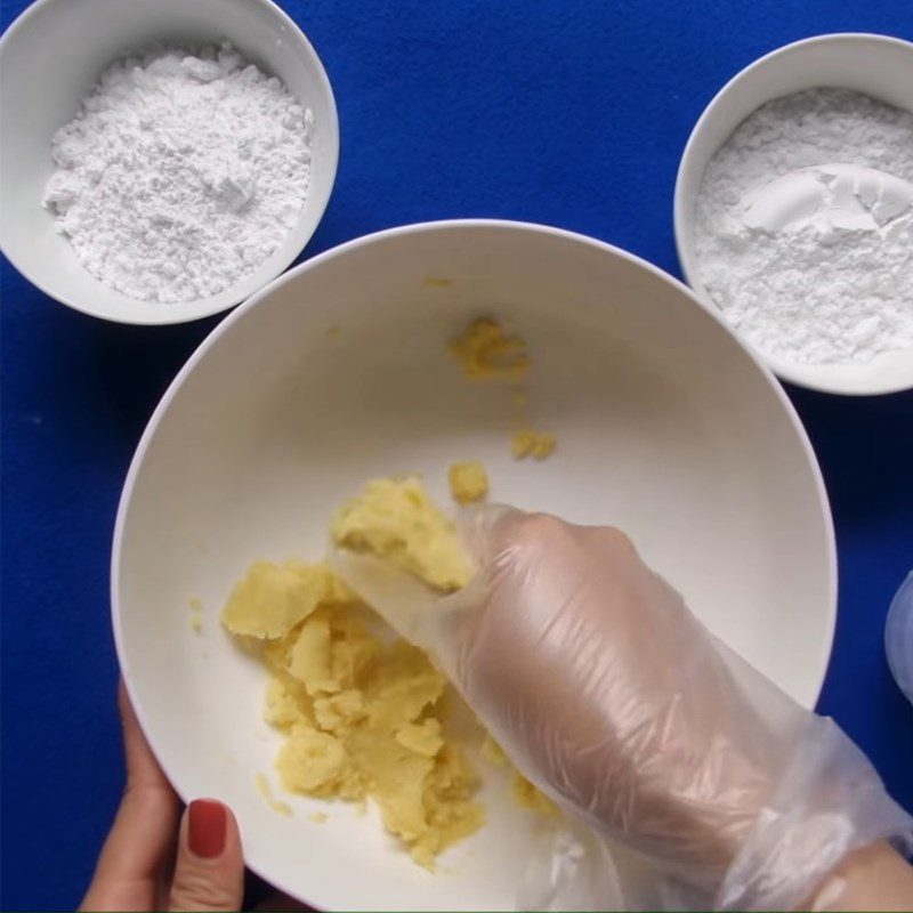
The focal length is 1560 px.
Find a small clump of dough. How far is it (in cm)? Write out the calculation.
Pixel: (403, 532)
Endpoints: (352, 499), (468, 572)
Span in the image = √((468 - 352)² + (572 - 499)²) = 137 px
Actual span ≈ 4.7 cm
Depth = focal length × actual span / span in the image = 1560 × 4.7 / 137 = 53.5 cm
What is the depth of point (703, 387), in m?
0.534
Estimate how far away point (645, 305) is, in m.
0.522
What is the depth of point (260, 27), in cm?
53.0
